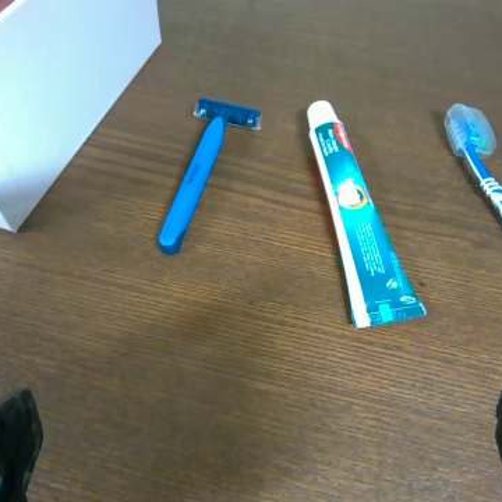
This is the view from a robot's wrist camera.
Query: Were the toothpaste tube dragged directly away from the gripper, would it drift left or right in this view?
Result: Right.
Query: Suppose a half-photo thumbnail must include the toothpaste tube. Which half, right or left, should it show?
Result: Right.
